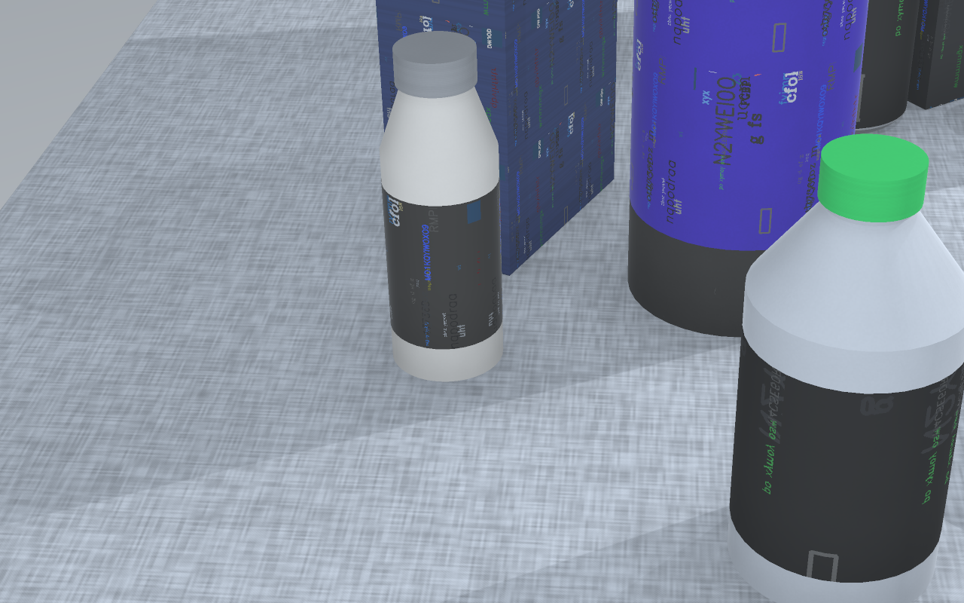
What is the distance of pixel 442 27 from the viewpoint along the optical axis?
64.4 cm

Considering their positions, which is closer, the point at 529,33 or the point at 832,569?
the point at 832,569

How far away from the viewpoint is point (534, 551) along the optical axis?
1.760 ft

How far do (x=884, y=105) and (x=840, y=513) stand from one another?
1.163ft

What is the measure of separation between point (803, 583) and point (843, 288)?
103mm

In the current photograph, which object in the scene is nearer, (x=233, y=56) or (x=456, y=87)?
(x=456, y=87)

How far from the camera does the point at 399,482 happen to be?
0.570 m

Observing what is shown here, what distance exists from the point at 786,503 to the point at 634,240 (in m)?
0.191

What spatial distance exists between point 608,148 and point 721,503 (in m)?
0.237

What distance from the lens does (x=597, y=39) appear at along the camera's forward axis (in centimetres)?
70.6

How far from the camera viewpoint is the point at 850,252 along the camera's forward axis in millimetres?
456

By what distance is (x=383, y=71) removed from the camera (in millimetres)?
670

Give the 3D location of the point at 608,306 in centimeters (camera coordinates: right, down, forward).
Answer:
(5.2, 0.2, 66.6)

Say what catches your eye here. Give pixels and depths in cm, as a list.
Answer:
- bottle [849, 389]: 46.0 cm

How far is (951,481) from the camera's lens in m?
0.562

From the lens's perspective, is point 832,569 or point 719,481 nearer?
point 832,569

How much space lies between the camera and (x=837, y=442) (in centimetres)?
47.1

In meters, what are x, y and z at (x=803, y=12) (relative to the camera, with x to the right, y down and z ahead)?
(0.115, -0.103, 0.573)
